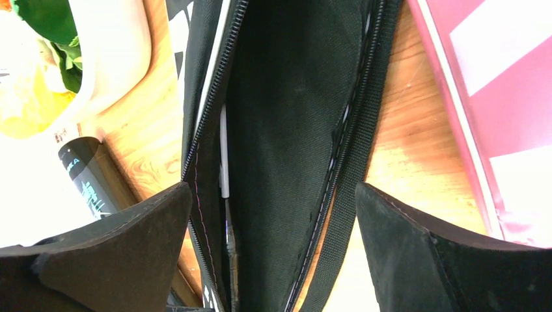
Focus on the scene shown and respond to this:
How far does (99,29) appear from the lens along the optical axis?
0.246 meters

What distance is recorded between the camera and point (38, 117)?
38.7 centimetres

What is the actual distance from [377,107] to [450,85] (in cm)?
4.2

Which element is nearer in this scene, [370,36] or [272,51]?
[370,36]

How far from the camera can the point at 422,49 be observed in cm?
14.9

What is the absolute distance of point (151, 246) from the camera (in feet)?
0.237

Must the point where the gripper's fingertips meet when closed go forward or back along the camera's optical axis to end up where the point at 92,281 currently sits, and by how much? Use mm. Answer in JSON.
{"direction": "back", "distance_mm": 96}

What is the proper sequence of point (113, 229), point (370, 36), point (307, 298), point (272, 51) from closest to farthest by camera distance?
point (113, 229), point (370, 36), point (272, 51), point (307, 298)

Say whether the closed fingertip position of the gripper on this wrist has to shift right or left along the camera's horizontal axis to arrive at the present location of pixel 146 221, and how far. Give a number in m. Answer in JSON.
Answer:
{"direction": "left", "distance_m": 0.036}

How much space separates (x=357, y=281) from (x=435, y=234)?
0.037 m

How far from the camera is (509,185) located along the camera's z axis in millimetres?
130

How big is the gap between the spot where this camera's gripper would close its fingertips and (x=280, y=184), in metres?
0.082

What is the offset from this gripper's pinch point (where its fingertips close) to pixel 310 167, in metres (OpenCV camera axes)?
(0.034, -0.008, 0.060)

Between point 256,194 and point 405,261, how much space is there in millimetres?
193

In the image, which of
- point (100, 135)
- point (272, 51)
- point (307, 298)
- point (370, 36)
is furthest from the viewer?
point (100, 135)

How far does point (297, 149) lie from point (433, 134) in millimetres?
91

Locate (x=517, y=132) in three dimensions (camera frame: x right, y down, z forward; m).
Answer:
(0.110, -0.010, 0.124)

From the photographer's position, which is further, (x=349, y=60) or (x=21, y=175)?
(x=21, y=175)

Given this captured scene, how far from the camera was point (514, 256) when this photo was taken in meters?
0.037

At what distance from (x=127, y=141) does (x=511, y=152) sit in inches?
17.59

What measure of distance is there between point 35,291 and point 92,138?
20.25 inches

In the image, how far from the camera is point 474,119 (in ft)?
0.438

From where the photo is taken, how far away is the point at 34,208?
71.4 centimetres

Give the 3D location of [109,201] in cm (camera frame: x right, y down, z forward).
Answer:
(-25.0, 7.1, 42.3)

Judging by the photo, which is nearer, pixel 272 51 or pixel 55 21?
pixel 272 51

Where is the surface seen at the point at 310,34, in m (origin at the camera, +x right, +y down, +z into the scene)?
(0.024, -0.077, 0.178)

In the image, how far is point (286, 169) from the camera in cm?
22.3
